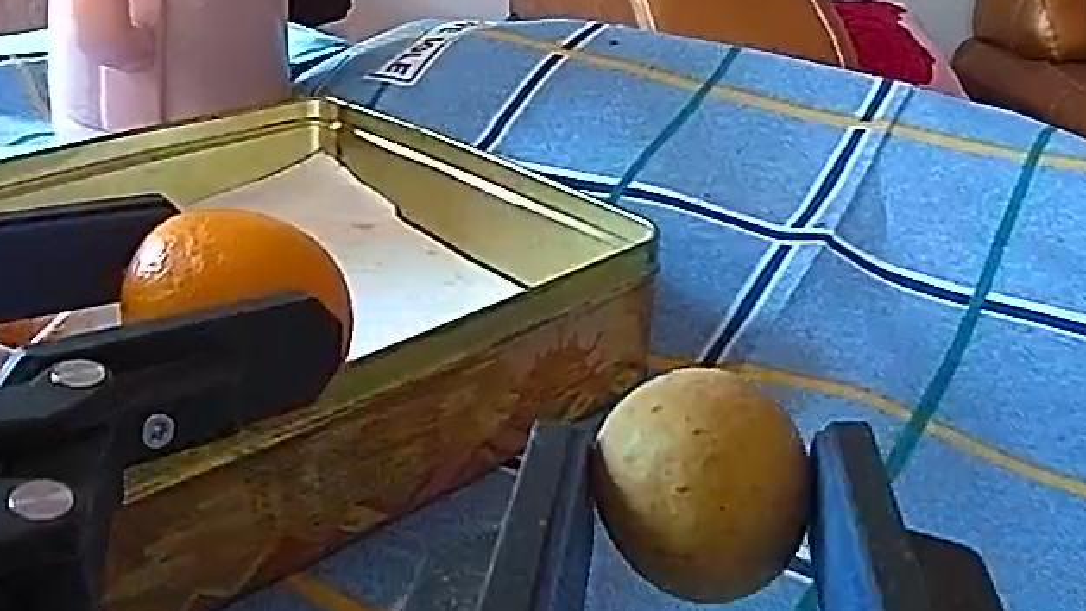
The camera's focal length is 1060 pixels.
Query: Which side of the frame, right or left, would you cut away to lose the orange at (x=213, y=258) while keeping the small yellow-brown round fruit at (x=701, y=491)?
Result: Left.
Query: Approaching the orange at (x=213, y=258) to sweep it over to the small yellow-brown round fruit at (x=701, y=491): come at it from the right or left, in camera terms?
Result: Left.
